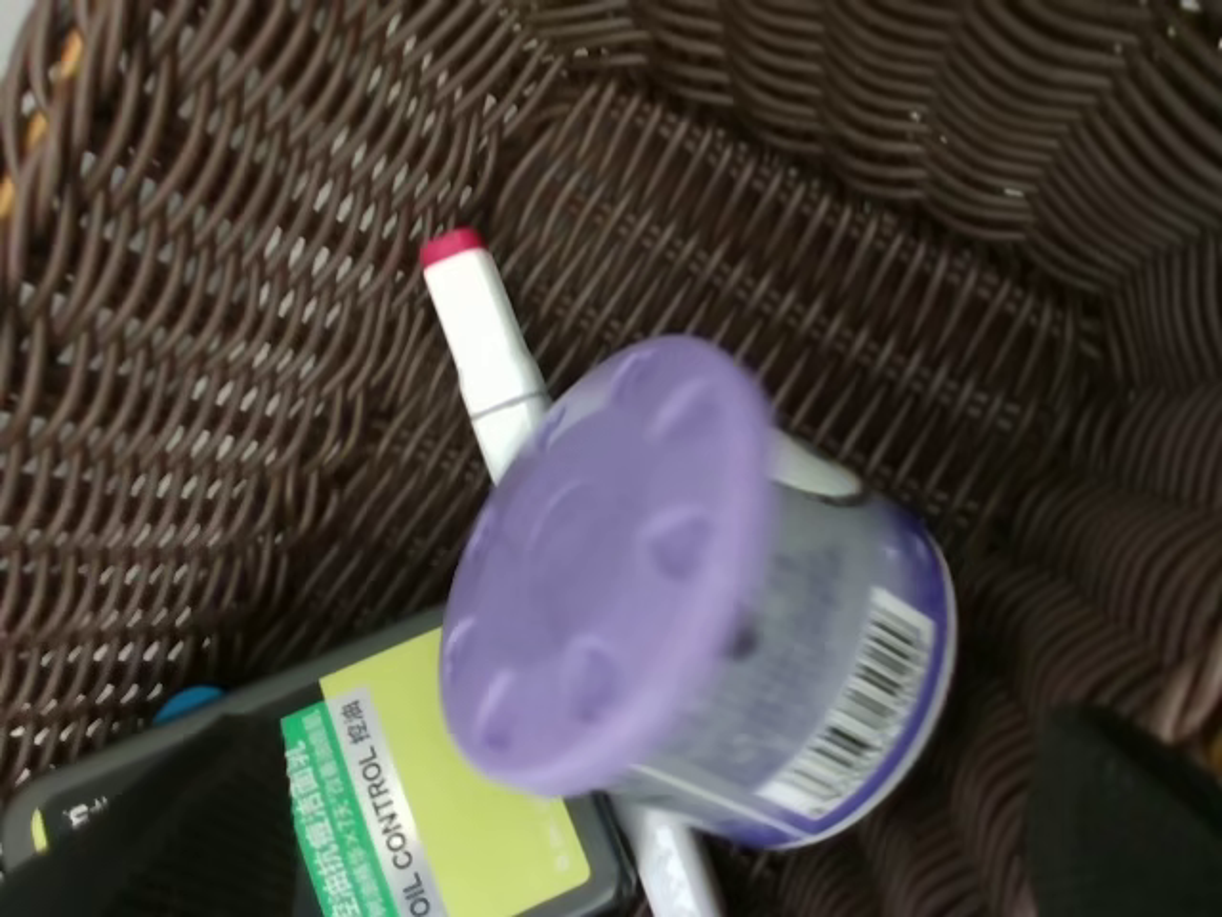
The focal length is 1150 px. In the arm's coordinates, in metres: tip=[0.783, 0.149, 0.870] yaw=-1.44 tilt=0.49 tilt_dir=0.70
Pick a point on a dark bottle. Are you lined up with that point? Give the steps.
Dark bottle: pixel (411, 805)
Spot straight below the gripper: (683, 717)
Error right in the picture ≈ -0.052 m
Error up in the picture ≈ -0.023 m
Picture right, in the arm's axes = (cos(yaw), sin(yaw)) = (cos(-1.44), sin(-1.44)) = (0.130, -0.991)
Picture up, in the arm's axes = (-sin(yaw), cos(yaw)) = (0.991, 0.130)
Move = error right * picture right + error up * picture up = -0.052 * (0.130, -0.991) + (-0.023) * (0.991, 0.130) = (-0.030, 0.049) m
Goal = tip + move = (0.783, 0.149) + (-0.030, 0.049) = (0.753, 0.198) m
Length of the move = sqrt((-0.030)^2 + 0.049^2) = 0.057 m
Lined up (within 0.02 m)? 0.057 >= 0.02, so no
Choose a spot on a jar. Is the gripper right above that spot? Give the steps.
Jar: pixel (802, 669)
Spot straight below the gripper: (683, 717)
Error right in the picture ≈ 0.014 m
Error up in the picture ≈ 0.006 m
Picture right, in the arm's axes = (cos(yaw), sin(yaw)) = (cos(-1.44), sin(-1.44)) = (0.130, -0.991)
Picture up, in the arm's axes = (-sin(yaw), cos(yaw)) = (0.991, 0.130)
Move = error right * picture right + error up * picture up = 0.014 * (0.130, -0.991) + 0.006 * (0.991, 0.130) = (0.008, -0.013) m
Goal = tip + move = (0.783, 0.149) + (0.008, -0.013) = (0.791, 0.136) m
Length of the move = sqrt(0.008^2 + (-0.013)^2) = 0.015 m
Lined up (within 0.02 m)? 0.015 < 0.02, so yes
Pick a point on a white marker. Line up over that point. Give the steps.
White marker: pixel (487, 373)
Spot straight below the gripper: (683, 717)
Error right in the picture ≈ -0.052 m
Error up in the picture ≈ 0.048 m
Picture right, in the arm's axes = (cos(yaw), sin(yaw)) = (cos(-1.44), sin(-1.44)) = (0.130, -0.991)
Picture up, in the arm's axes = (-sin(yaw), cos(yaw)) = (0.991, 0.130)
Move = error right * picture right + error up * picture up = -0.052 * (0.130, -0.991) + 0.048 * (0.991, 0.130) = (0.041, 0.058) m
Goal = tip + move = (0.783, 0.149) + (0.041, 0.058) = (0.824, 0.207) m
Length of the move = sqrt(0.041^2 + 0.058^2) = 0.071 m
Lined up before the move (within 0.02 m)? 0.071 >= 0.02, so no
